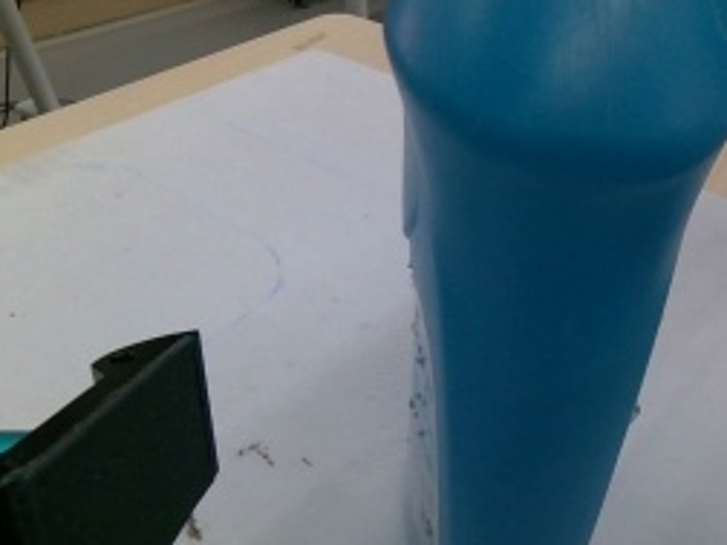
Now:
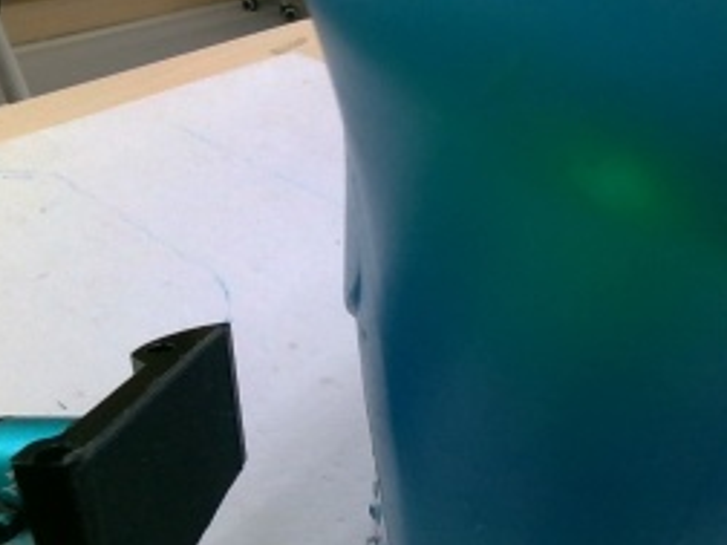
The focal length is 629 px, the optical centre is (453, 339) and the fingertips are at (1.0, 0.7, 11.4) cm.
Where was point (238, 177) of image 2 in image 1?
[278, 163]
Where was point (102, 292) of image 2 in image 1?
[176, 262]
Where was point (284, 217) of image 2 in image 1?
[320, 197]
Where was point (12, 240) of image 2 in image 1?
[99, 221]
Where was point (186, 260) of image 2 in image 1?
[241, 234]
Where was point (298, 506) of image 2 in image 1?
[348, 417]
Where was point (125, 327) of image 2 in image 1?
[198, 289]
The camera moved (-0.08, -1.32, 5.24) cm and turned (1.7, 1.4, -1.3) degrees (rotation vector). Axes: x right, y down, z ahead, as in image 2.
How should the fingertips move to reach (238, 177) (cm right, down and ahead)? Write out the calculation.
Match in image 1: (278, 163)
Lens distortion: small
Without the rotation = (278, 163) rotated by (-1.7, -1.4, 1.3) degrees = (267, 178)
Disparity in x = 267 − 238 = 29 px
Pixels from centre = 267 − 453 = -186 px
Depth = (focal length × move right − pixels from centre × move ahead) / disparity = (629 × (-0.08) − (-186) × 5.24) / 29 = (-50.32 − (-974.64)) / 29 = 924.32 / 29 = 31.9 cm
Right of the camera = (x − centre x) × depth / focal length = (238 − 453) × 31.9 / 629 = -10.9 cm
Down from the camera = (y − centre y) × depth / focal length = (177 − 339) × 31.9 / 629 = -8.2 cm
Offset = (right, down, depth) − fingertips = (-10.9, -8.2, 31.9) − (1.0, 0.7, 11.4) = (-11.9, -8.9, 20.5) cm
If I closed now, would that point be between the fingertips? no
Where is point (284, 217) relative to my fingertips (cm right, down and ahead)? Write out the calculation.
Match in image 1: (320, 197)
Lens distortion: small
Without the rotation = (320, 197) rotated by (-1.7, -1.4, 1.3) degrees = (308, 213)
Disparity in x = 308 − 284 = 24 px
Pixels from centre = 308 − 453 = -145 px
Depth = (focal length × move right − pixels from centre × move ahead) / disparity = (629 × (-0.08) − (-145) × 5.24) / 24 = (-50.32 − (-759.8)) / 24 = 709.48 / 24 = 29.6 cm
Right of the camera = (x − centre x) × depth / focal length = (284 − 453) × 29.6 / 629 = -8.0 cm
Down from the camera = (y − centre y) × depth / focal length = (217 − 339) × 29.6 / 629 = -5.7 cm
Offset = (right, down, depth) − fingertips = (-8.0, -5.7, 29.6) − (1.0, 0.7, 11.4) = (-9.0, -6.4, 18.2) cm
If I closed now, would that point be between the fingertips? no
